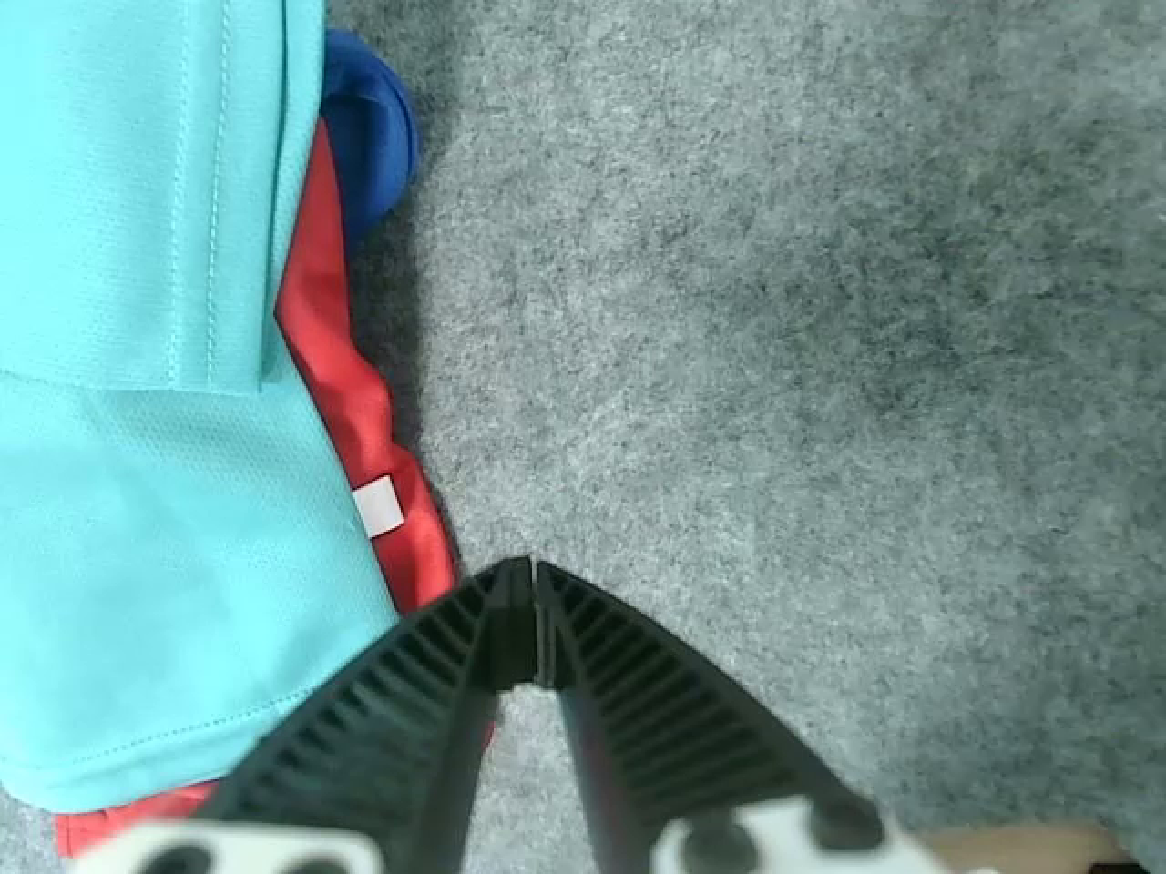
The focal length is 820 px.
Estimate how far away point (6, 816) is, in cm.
26.7
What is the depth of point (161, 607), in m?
0.196
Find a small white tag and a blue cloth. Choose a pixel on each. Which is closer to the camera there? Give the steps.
Small white tag: at (378, 505), depth: about 20.8 cm
Blue cloth: at (367, 108), depth: about 18.6 cm
Comparison: 18.6 < 20.8
Closer: blue cloth
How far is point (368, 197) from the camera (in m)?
0.199
